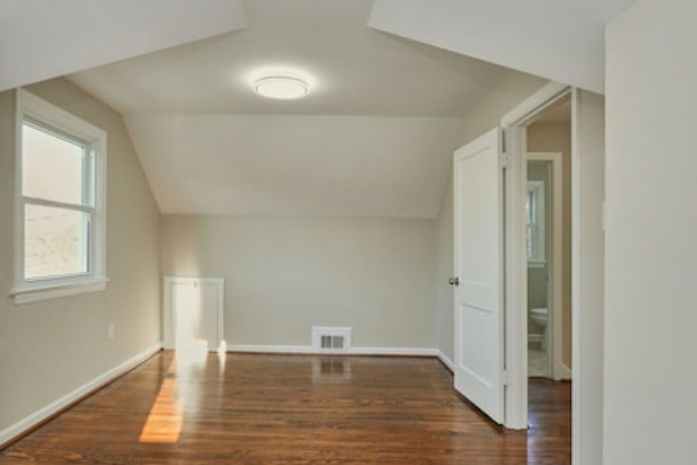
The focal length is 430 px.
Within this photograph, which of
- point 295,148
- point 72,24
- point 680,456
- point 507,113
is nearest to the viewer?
point 680,456

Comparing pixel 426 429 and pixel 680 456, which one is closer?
pixel 680 456

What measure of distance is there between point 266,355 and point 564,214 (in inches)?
128

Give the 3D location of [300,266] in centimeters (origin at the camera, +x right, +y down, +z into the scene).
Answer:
(-54, 38, 464)

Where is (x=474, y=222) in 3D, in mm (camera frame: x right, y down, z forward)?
(888, -63, 3174)

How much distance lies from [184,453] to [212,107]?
101 inches

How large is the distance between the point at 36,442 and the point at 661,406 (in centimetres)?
295

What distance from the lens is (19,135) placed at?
243 centimetres

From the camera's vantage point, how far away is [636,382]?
4.15 ft

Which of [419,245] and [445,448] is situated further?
[419,245]

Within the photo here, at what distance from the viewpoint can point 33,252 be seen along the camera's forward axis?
267 cm

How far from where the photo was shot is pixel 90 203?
10.8ft

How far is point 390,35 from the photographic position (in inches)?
92.7

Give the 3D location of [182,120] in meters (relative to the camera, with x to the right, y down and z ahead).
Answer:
(-1.47, -0.98, 3.72)

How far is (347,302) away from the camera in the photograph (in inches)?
182

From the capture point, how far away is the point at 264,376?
12.3 ft

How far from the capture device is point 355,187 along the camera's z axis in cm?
438

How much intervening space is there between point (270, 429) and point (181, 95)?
2465mm

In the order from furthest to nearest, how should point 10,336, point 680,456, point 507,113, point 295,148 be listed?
point 295,148 → point 507,113 → point 10,336 → point 680,456

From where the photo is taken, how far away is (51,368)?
2.66 m

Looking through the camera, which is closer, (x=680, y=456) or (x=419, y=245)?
(x=680, y=456)

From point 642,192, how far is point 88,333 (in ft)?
11.4

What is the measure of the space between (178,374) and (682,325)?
3.61 meters
